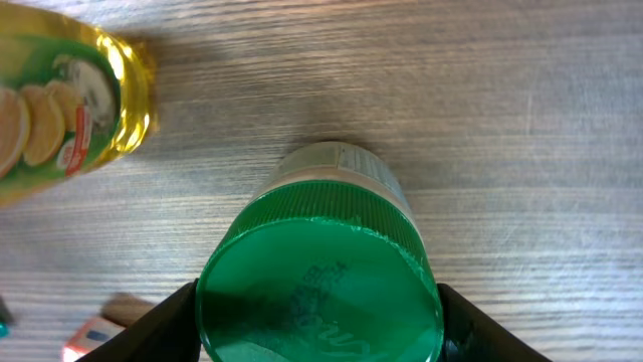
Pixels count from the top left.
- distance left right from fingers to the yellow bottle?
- left by 8.5 centimetres
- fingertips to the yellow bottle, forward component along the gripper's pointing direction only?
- 4.1 centimetres
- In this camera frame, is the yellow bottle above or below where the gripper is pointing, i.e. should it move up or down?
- up
